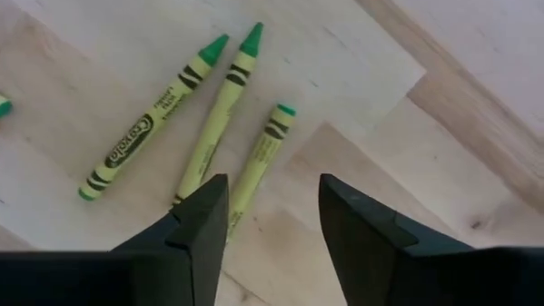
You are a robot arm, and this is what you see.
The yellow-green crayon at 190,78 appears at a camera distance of twelve centimetres.
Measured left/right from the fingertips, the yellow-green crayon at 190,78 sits three centimetres left.
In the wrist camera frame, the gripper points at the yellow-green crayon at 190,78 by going up.
